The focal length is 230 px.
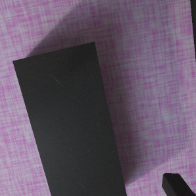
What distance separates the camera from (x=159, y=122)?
0.195 m

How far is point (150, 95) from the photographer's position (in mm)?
190

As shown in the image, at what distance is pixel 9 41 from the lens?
0.170 meters

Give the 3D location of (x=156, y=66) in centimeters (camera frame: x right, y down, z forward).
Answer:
(4.6, -2.5, 18.5)

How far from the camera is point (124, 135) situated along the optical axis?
0.194m

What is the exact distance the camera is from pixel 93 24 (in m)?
0.174

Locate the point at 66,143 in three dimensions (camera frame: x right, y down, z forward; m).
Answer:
(-0.022, 0.031, 0.157)

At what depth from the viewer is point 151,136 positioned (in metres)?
0.197

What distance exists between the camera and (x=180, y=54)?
0.185 metres

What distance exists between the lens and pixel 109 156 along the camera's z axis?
0.162 m

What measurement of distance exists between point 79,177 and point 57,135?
35mm

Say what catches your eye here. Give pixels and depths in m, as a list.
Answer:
- block (73, 134): 0.156 m
